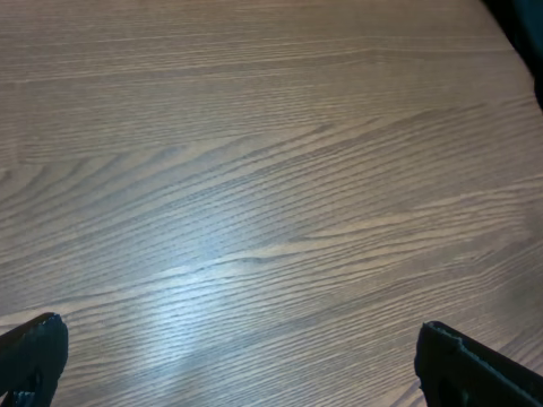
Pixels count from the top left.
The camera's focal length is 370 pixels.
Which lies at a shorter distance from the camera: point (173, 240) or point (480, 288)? point (173, 240)
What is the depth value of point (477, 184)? 49 centimetres
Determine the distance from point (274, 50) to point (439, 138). 24 centimetres
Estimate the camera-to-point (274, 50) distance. 45 centimetres
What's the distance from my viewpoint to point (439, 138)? 49 centimetres
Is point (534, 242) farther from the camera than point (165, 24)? yes
